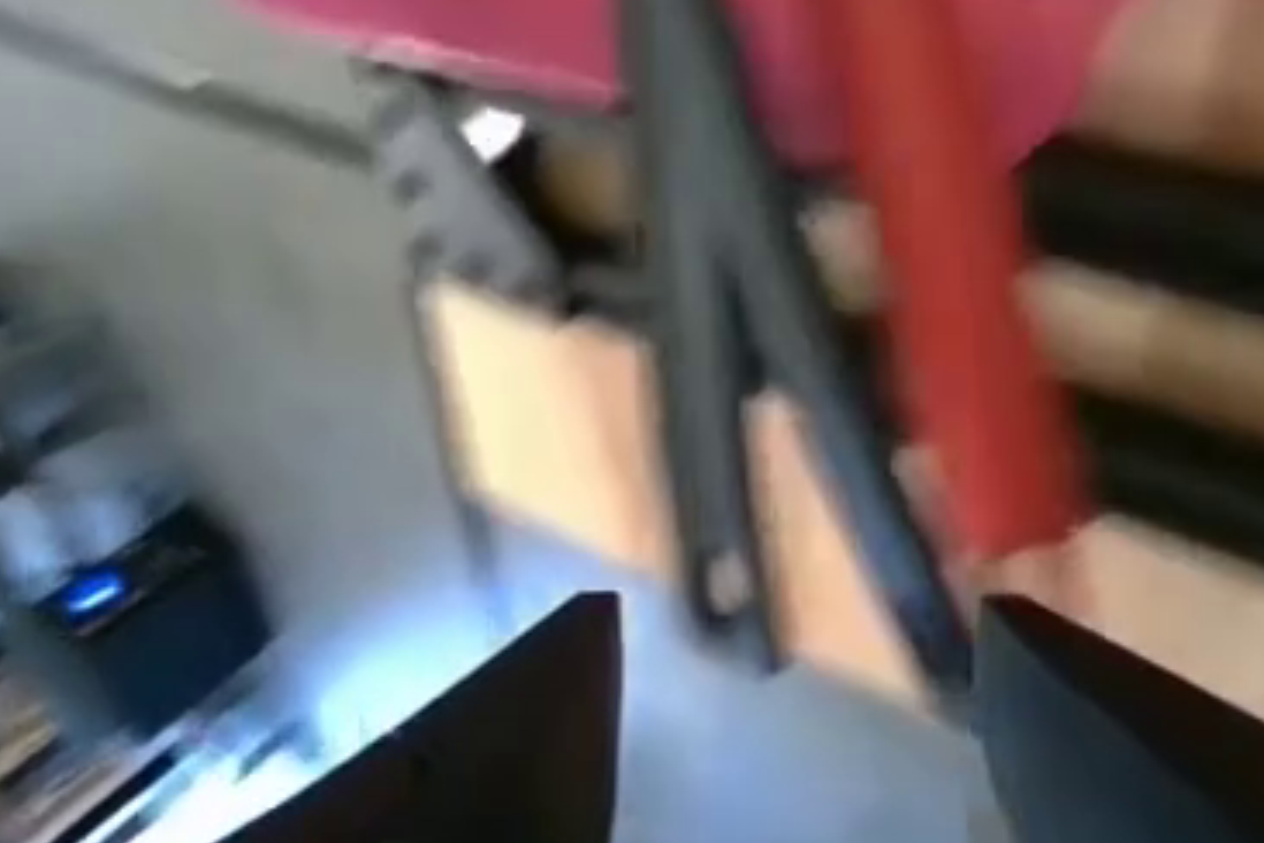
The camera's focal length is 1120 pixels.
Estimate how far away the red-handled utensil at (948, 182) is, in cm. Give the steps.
Real span ~ 1.9 cm
Edges: (872, 200), (1013, 168)
Apparent span = sqrt((1013 - 872)**2 + (200 - 168)**2) = 145 px
Depth = focal length * real span / apparent span = 1120 * 1.9 / 145 = 14.7 cm
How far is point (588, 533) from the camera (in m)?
0.389
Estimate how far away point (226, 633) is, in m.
3.138
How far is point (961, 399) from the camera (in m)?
0.151
